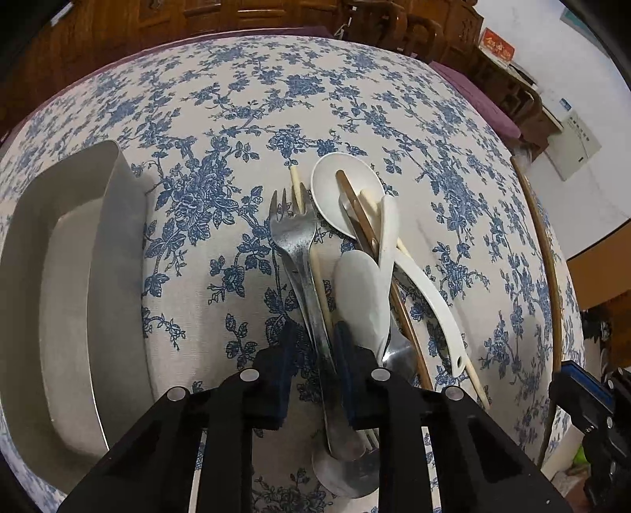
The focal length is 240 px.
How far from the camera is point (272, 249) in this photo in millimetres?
147

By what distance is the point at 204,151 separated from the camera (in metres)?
0.168

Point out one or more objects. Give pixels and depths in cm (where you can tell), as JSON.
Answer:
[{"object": "floral tablecloth", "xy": [473, 197], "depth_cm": 20.8}, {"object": "steel fork", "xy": [294, 233], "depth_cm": 14.6}, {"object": "grey tray", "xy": [71, 276]}]

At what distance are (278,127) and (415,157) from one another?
0.445 ft

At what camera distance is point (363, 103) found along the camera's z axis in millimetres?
233

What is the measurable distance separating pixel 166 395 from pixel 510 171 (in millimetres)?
454

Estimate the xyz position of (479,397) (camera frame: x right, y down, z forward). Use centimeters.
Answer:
(12.4, 9.7, 13.2)

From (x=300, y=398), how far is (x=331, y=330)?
4.2cm

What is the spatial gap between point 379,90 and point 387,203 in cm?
23.5

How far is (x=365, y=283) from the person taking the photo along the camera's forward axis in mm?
125

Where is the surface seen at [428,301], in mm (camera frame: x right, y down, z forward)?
(66, 19, 129)

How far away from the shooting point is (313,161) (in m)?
0.180

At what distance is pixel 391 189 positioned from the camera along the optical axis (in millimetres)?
184

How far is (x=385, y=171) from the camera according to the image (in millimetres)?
191

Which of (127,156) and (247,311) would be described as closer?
(247,311)

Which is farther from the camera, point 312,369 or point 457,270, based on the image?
point 457,270

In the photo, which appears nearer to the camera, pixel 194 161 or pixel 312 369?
pixel 312 369

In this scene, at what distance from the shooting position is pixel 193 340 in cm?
11.9
